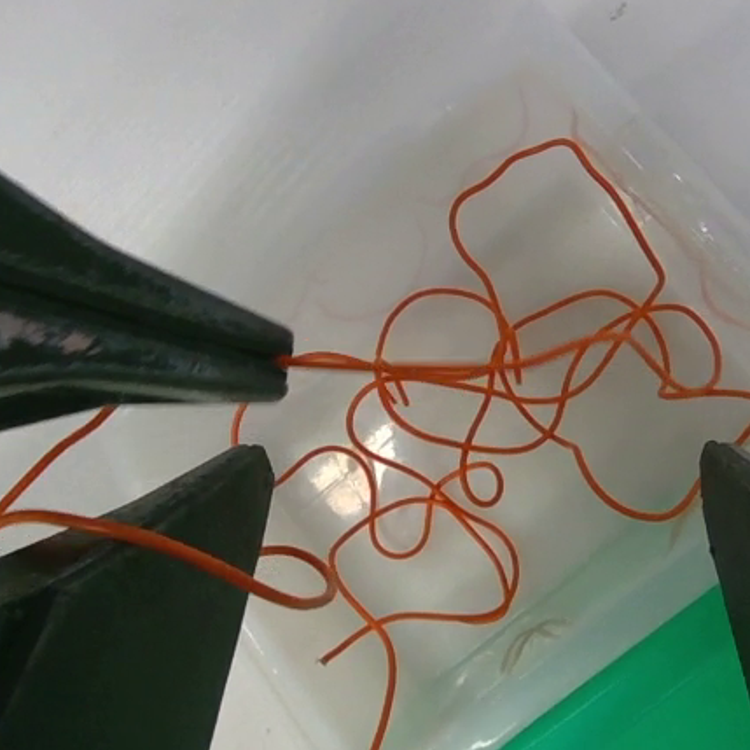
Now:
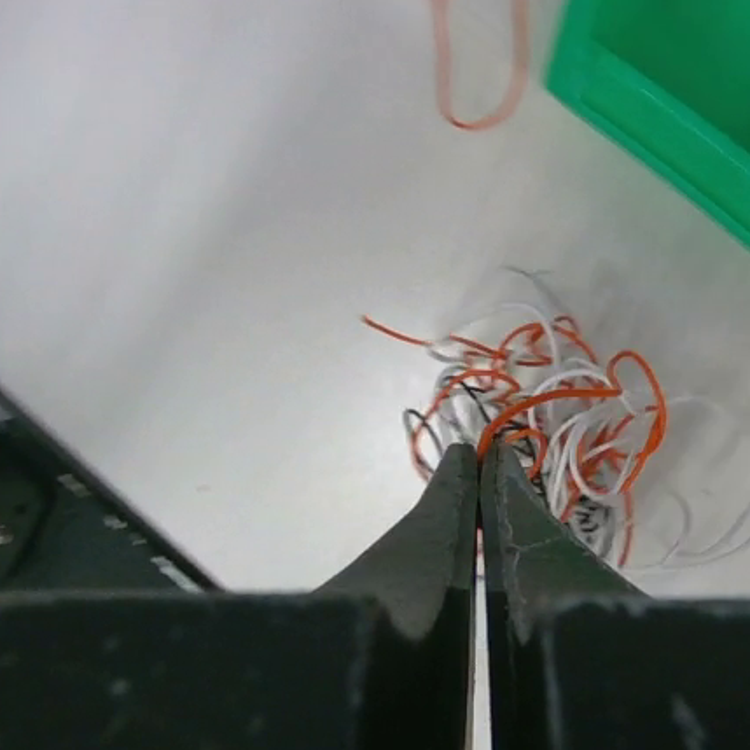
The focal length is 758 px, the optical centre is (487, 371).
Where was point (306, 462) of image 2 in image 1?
out of view
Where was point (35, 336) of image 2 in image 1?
out of view
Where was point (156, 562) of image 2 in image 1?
out of view
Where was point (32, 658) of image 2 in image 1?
on the gripper
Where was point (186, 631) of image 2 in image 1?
on the gripper
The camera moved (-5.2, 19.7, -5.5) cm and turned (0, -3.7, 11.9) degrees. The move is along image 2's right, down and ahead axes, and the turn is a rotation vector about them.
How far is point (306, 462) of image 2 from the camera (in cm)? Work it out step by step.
Match in image 1: out of view, so can't triangulate
Depth by eye ≈ 34.5 cm
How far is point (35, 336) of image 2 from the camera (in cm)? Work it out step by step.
Match in image 1: out of view, so can't triangulate
Depth by eye ≈ 39.0 cm
